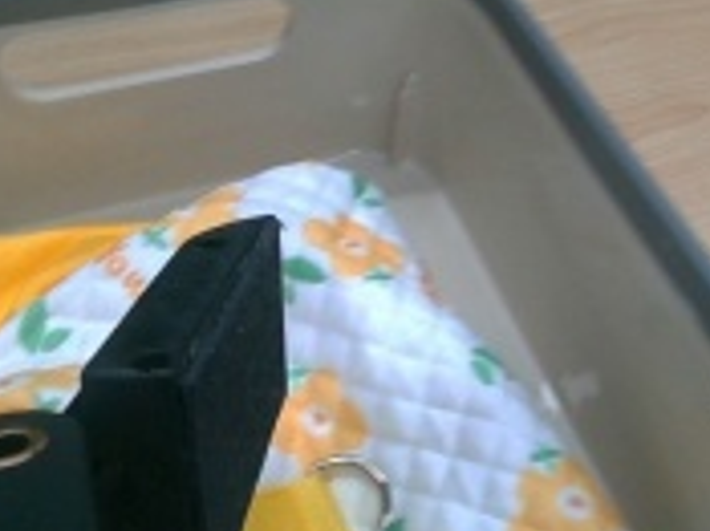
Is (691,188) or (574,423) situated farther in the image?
(691,188)

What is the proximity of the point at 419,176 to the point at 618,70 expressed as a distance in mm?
111

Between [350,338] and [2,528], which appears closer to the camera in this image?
[2,528]

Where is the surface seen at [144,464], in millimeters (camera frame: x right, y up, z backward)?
(-17, -16, -74)

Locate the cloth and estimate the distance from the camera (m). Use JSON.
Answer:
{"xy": [460, 460], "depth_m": 0.220}

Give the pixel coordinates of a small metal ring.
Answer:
[350, 496]

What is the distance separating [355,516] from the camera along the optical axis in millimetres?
220

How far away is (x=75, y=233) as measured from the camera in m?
0.267

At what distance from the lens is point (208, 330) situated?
0.261ft

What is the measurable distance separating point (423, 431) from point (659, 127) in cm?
18.4

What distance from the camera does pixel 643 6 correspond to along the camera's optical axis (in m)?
0.388

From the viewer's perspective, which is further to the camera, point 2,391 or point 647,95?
point 647,95

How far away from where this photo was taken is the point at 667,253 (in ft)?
0.646

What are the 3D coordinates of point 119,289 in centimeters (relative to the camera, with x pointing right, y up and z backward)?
(-6.2, -0.6, -23.9)

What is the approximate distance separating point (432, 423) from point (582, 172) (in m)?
0.075

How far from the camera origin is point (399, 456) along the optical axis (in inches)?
8.84

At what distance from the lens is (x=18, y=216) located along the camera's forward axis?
292 millimetres

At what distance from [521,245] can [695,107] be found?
136 millimetres

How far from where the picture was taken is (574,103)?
220 mm
